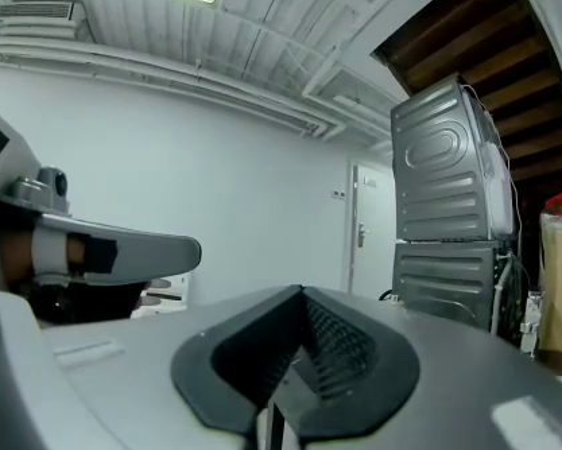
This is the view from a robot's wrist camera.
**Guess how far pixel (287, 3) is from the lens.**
~1.00 metres

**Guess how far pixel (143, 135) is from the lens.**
~1.74 metres

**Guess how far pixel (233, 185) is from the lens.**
~2.08 metres

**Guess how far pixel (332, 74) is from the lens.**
~1.50 metres

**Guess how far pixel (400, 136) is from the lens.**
~0.95 metres

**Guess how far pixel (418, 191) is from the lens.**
~0.86 metres

